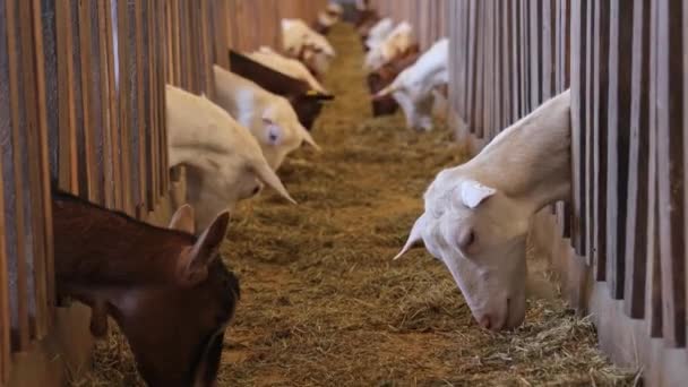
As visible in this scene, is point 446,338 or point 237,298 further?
point 446,338

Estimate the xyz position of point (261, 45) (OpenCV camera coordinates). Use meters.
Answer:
(-0.93, -1.67, 13.38)

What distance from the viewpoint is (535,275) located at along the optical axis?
5.58 meters

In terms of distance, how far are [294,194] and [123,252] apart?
4825mm

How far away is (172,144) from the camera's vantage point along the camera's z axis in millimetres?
6969

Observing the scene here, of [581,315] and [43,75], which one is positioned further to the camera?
[581,315]

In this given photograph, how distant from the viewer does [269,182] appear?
22.5 ft

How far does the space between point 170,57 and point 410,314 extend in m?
2.65

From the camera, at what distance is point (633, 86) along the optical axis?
4121 millimetres

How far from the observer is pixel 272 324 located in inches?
219

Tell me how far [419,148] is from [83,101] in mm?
6366

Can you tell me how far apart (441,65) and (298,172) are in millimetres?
2814

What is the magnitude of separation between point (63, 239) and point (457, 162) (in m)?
5.99

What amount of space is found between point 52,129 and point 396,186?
5.11 meters

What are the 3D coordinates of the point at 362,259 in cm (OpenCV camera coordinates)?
(11, 39, 689)

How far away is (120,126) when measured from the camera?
18.5ft

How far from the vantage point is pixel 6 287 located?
3574 mm

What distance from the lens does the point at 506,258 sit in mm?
4941

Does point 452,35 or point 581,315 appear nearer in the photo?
point 581,315

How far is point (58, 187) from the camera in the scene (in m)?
4.50

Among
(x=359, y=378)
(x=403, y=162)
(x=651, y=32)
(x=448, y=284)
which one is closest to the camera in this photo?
(x=651, y=32)

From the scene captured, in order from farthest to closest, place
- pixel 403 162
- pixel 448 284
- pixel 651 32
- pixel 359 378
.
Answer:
pixel 403 162, pixel 448 284, pixel 359 378, pixel 651 32

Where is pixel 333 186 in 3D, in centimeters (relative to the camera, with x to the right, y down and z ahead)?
(-9, -6, 936)
